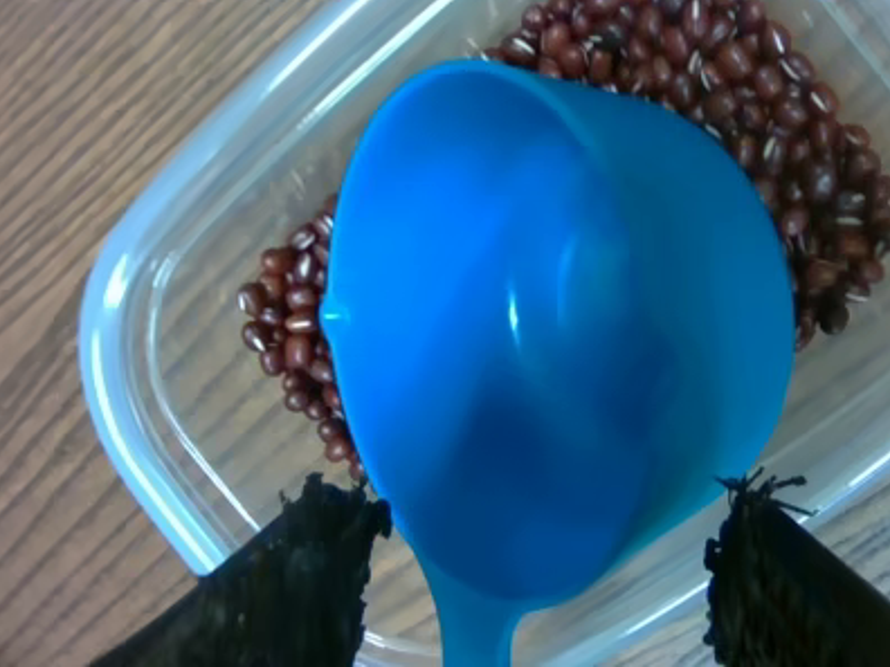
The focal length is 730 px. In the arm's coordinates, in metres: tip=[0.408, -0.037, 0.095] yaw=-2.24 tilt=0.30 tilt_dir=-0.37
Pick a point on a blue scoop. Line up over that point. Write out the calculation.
Blue scoop: at (560, 297)
Going straight down, the gripper lands at: (574, 397)
Error right in the image ≈ -0.003 m
Error up in the image ≈ 0.019 m
Image right, in the arm's axes = (cos(yaw), sin(yaw)) = (cos(-2.24), sin(-2.24)) = (-0.620, -0.784)
Image up, in the arm's axes = (-sin(yaw), cos(yaw)) = (0.784, -0.620)
Move = error right × image right + error up × image up = -0.003 × (-0.620, -0.784) + 0.019 × (0.784, -0.620) = (0.017, -0.009) m
Goal = tip + move = (0.408, -0.037) + (0.017, -0.009) = (0.425, -0.046) m
Distance to move = √(0.017² + (-0.009)²) = 0.019 m
Already lined up (within 0.02 m)? 0.019 < 0.02, so yes
